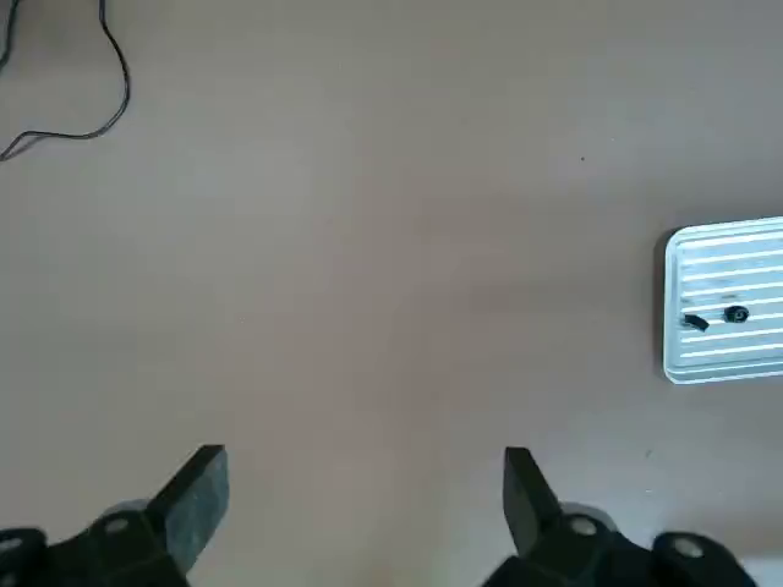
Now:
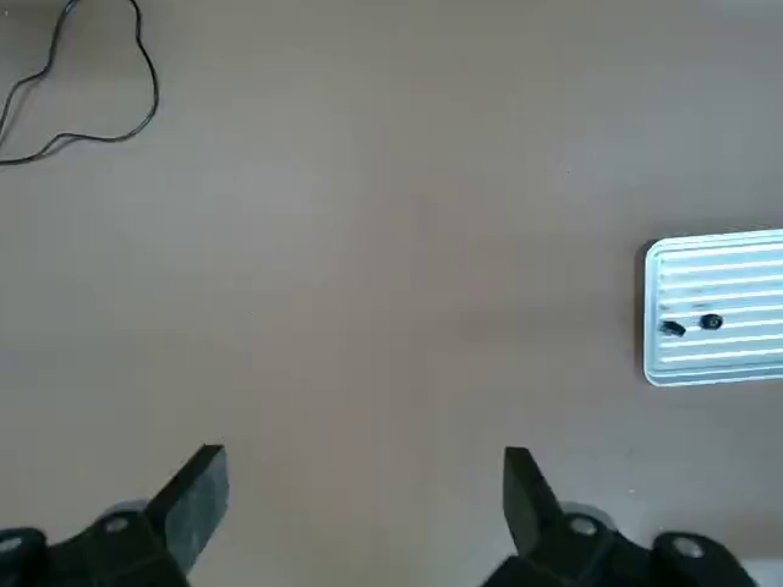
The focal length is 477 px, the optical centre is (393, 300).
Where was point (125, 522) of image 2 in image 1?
on the gripper
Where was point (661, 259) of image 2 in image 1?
[682, 249]
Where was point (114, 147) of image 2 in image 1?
[86, 143]
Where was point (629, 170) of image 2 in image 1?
[648, 153]
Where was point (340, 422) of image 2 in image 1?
[343, 430]
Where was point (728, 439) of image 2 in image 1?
[753, 436]
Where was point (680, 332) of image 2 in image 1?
[703, 326]
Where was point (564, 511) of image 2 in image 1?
on the gripper
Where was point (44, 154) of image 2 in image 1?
[10, 154]
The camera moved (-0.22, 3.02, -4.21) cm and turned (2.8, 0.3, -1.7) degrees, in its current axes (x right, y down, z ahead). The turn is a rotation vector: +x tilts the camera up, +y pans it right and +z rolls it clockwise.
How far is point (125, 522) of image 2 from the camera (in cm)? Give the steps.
Match in image 1: it moves with the camera, so can't triangulate
Estimated depth ~ 9.7 cm
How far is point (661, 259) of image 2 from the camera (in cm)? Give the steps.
Match in image 1: (682, 249)
Lens distortion: small
Corrected for the turn = (682, 249) rotated by (-2.8, -0.3, 1.7) degrees = (679, 281)
Disparity in y = 281 - 259 = 22 px
Pixels from centre = 281 - 300 = -19 px
Depth = (focal length * move down - pixels from centre * move ahead) / disparity = (477 * 3.02 - (-19) * (-4.21)) / 22 = (1440.54 - 79.99) / 22 = 1360.55 / 22 = 61.8 cm
